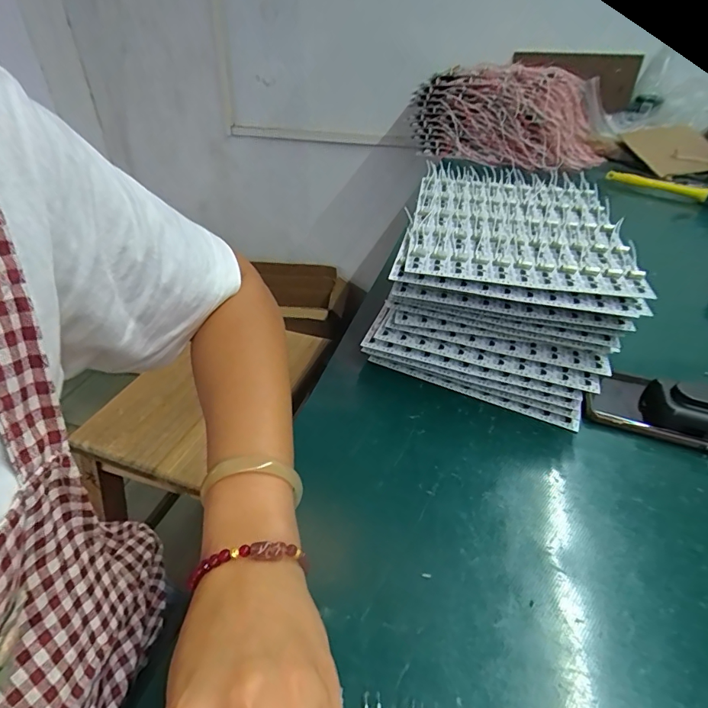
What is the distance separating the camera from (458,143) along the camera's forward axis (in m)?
1.032

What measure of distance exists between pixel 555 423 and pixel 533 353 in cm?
6.4

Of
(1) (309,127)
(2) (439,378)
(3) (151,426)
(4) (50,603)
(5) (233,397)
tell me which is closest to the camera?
(4) (50,603)

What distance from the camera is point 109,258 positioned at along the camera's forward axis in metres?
0.250

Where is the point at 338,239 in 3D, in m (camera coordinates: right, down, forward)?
(-0.055, -0.407, 1.560)

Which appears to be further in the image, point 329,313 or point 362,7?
point 329,313

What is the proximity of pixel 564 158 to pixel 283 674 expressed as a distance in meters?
1.115

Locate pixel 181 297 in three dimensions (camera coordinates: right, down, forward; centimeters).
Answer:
(-11.7, -3.8, 29.7)

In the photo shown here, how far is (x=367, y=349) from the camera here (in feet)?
1.380

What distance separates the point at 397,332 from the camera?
41.7 centimetres

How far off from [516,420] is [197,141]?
4.911ft

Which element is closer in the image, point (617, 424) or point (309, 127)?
point (617, 424)

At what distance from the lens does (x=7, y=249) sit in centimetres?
18.7

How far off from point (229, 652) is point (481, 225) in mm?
402

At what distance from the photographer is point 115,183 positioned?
0.254 metres

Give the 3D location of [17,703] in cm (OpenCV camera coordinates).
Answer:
(-15.9, 16.6, 20.8)

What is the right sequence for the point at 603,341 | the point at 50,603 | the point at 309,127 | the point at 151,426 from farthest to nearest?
the point at 309,127 > the point at 151,426 > the point at 603,341 > the point at 50,603

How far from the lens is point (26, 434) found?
0.196m

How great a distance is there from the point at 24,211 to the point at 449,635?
1.004ft

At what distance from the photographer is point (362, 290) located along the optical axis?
1.619m

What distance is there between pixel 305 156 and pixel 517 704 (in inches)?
56.87

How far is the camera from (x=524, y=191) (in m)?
0.517

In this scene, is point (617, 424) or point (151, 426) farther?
point (151, 426)
